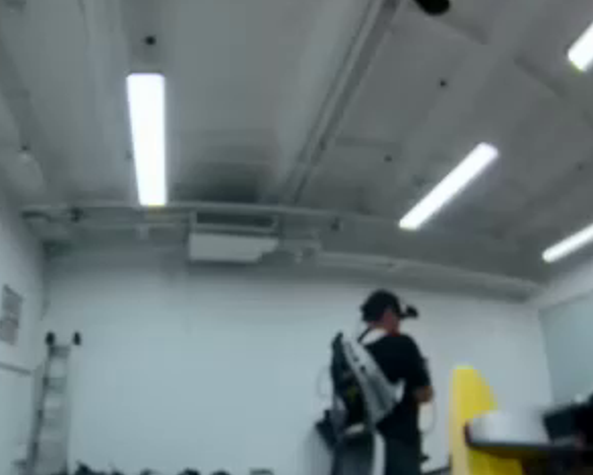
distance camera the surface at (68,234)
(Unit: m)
roughly 2.929 m
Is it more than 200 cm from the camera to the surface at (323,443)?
yes
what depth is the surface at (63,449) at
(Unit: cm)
roughly 193.0 cm
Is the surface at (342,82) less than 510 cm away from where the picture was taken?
yes
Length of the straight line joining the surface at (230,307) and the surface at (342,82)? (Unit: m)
roughly 2.547 m
